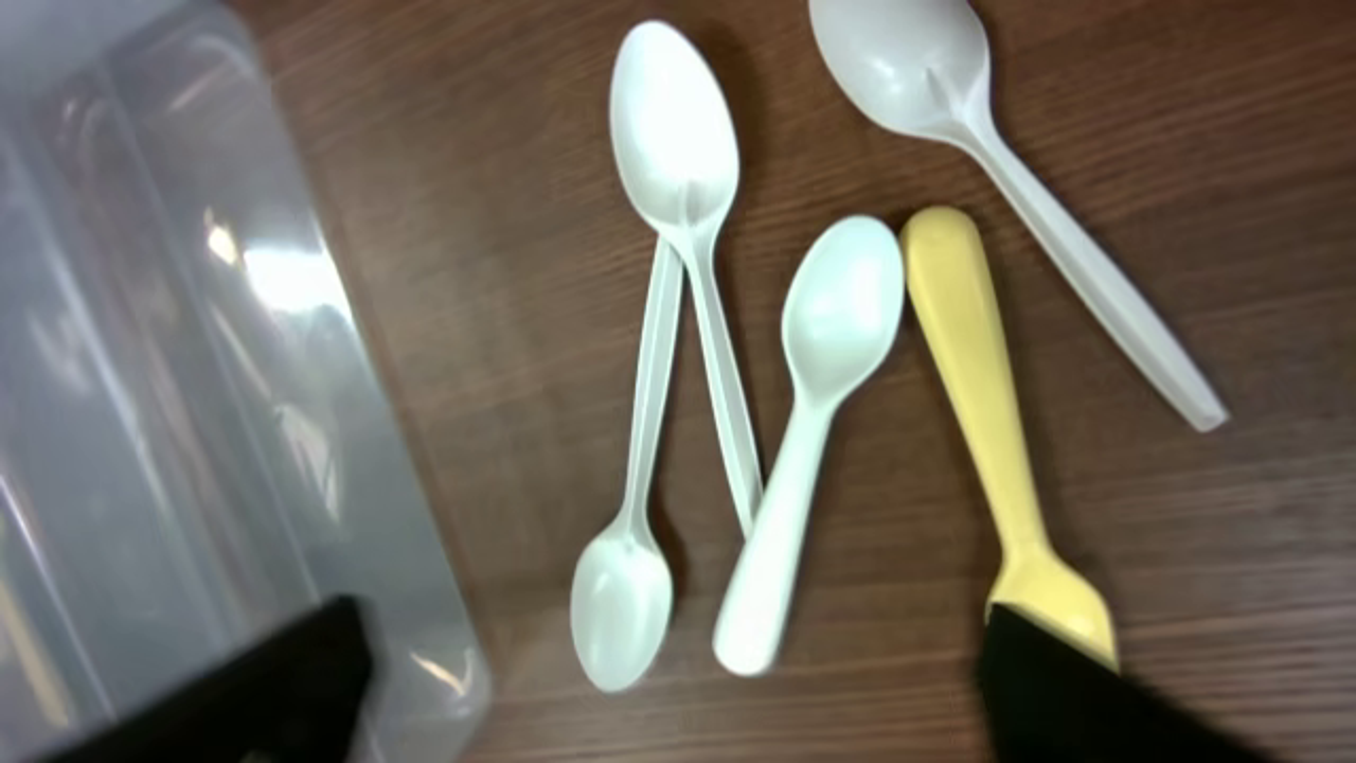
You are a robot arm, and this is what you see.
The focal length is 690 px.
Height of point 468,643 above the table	0.0 cm
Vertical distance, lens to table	21.6 cm
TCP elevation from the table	13.5 cm
